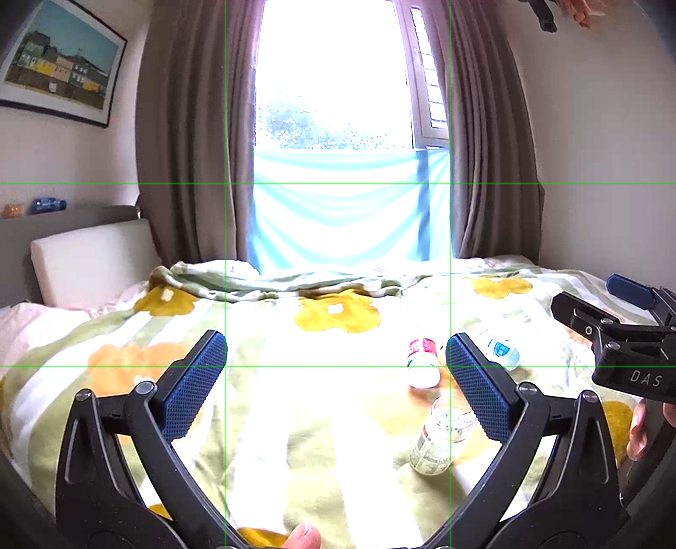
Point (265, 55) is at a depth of 1086 mm.
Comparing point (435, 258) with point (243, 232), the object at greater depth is point (435, 258).
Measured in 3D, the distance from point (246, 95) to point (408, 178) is 922 mm.
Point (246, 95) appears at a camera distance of 997 mm.
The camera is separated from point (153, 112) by 940 mm.
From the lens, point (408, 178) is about 1280 mm away.
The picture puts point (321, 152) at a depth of 1209 mm.
